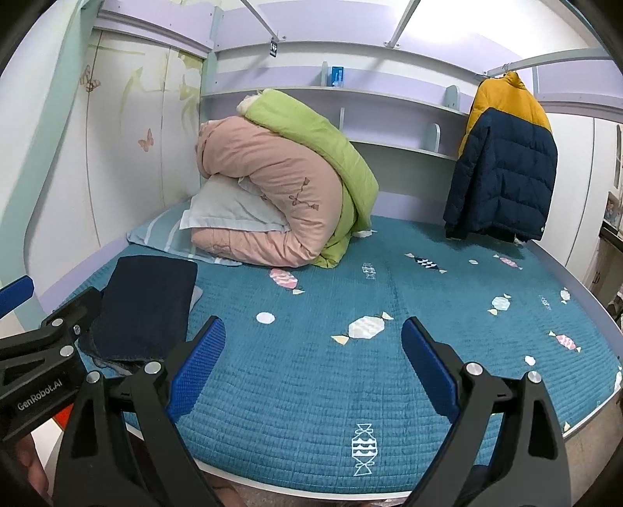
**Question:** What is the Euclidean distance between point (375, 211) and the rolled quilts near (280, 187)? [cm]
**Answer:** 72.6 cm.

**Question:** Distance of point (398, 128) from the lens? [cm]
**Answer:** 101.6 cm.

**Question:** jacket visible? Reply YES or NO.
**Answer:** YES.

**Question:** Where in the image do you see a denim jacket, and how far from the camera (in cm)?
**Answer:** No denim jacket visible.

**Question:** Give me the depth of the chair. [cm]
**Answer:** Chair not visible.

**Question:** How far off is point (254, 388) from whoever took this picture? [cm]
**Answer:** 37.1 cm.

